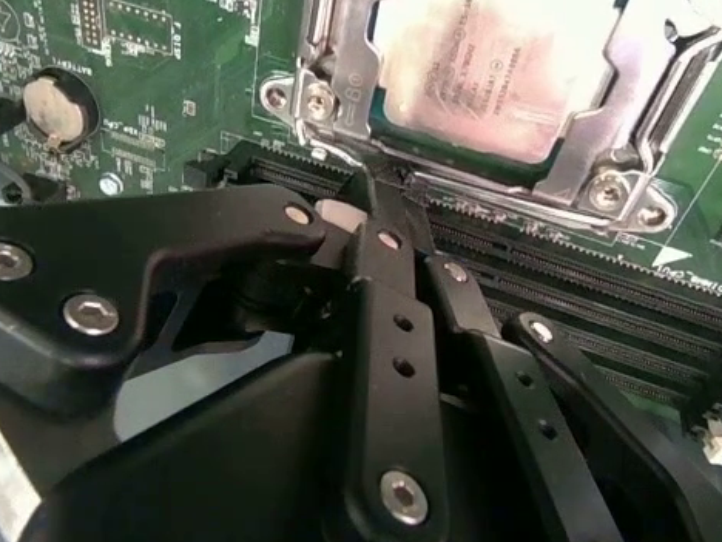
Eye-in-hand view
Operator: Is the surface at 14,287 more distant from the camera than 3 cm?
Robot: Yes.
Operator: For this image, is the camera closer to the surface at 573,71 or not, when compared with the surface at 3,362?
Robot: No.
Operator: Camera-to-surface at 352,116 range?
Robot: Roughly 14.2 cm.
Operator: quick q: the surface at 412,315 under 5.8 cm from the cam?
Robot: No.
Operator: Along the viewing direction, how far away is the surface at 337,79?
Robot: Roughly 13.7 cm.
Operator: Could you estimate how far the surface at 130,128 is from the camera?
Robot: Roughly 17.3 cm.
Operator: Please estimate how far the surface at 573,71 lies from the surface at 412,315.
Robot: Roughly 6.3 cm.
